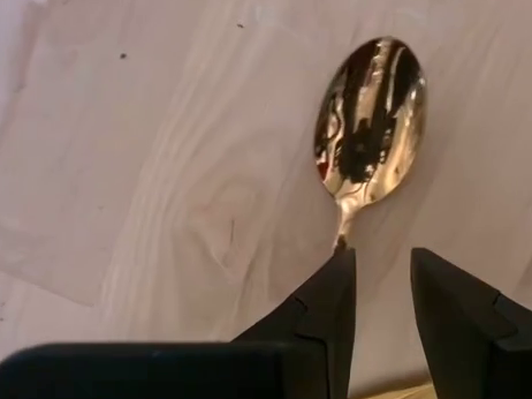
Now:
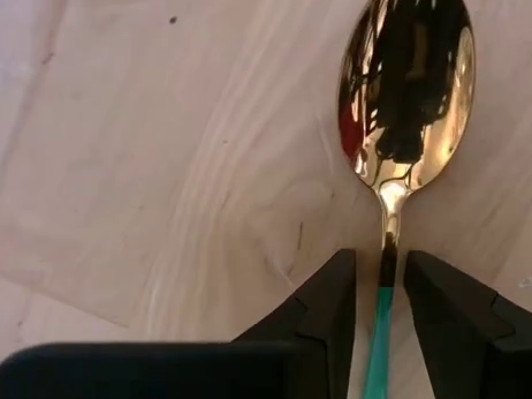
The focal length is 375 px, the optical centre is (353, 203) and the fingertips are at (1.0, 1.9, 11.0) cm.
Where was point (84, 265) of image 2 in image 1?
[55, 256]
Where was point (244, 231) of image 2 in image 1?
[186, 226]
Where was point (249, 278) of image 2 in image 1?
[191, 264]
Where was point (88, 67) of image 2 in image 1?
[53, 94]
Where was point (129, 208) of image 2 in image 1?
[91, 208]
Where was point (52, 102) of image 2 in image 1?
[24, 122]
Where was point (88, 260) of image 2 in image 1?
[58, 251]
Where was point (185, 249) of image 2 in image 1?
[139, 242]
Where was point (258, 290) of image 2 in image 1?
[199, 273]
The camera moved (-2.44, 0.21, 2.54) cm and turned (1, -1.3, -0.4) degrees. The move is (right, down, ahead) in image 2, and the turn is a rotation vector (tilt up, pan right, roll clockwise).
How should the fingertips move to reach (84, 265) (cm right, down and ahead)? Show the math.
Same point in image 1: (55, 256)
Lens distortion: small, but the point shifts too little to triangulate reliably
Depth: about 10.4 cm
Right of the camera: about -7.6 cm
Down from the camera: about 1.8 cm
Offset = (right, down, depth) - fingertips = (-7.6, 1.8, 10.4) - (1.0, 1.9, 11.0) = (-8.6, -0.1, -0.6) cm
Would closing now pinch that exact spot? no
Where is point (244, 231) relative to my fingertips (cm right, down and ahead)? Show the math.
Same point in image 1: (186, 226)
Lens distortion: small
Without the rotation = (186, 226) rotated by (-1, 1.3, 0.4) degrees = (196, 231)
Parallax in x = 196 - 244 = -48 px
Pixels from centre = 196 - 353 = -157 px
Depth = (focal length * move right - pixels from centre * move ahead) / parallax = (375 * (-2.44) - (-157) * 2.54) / (-48) = (-915 - (-398.78)) / (-48) = -516.22 / (-48) = 10.8 cm
Right of the camera = (x - centre x) * depth / focal length = (244 - 353) * 10.8 / 375 = -3.1 cm
Down from the camera = (y - centre y) * depth / focal length = (231 - 203) * 10.8 / 375 = 0.8 cm
Offset = (right, down, depth) - fingertips = (-3.1, 0.8, 10.8) - (1.0, 1.9, 11.0) = (-4.1, -1.1, -0.2) cm
Would closing now pinch that exact spot? maybe
